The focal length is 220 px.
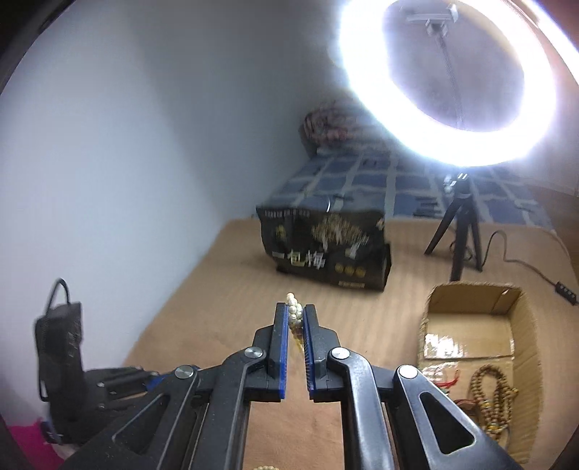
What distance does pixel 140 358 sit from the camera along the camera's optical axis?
372mm

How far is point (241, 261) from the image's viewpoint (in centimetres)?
54.0

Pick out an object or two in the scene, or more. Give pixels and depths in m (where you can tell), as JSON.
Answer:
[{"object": "small tripod", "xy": [458, 231], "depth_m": 0.253}, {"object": "box", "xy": [525, 325]}, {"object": "cream pearl necklace", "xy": [295, 313]}]

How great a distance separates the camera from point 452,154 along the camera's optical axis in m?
0.20

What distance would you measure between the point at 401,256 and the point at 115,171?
0.64m

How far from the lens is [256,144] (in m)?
0.76

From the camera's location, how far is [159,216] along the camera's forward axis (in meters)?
0.48

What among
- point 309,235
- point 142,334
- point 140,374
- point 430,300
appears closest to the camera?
point 140,374

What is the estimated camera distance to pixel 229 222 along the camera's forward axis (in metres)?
0.69

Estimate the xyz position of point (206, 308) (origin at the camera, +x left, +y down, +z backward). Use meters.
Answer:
(0.185, 0.126, -0.445)

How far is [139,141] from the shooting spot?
0.40m

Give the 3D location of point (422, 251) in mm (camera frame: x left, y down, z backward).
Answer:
(-262, 2, -391)

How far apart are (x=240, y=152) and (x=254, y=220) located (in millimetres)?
256

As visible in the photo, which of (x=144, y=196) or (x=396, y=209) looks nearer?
(x=144, y=196)

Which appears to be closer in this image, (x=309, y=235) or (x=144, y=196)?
(x=309, y=235)

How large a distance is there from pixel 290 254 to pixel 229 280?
0.17 meters

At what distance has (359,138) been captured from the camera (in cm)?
91.7

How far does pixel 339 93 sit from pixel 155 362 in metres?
1.21
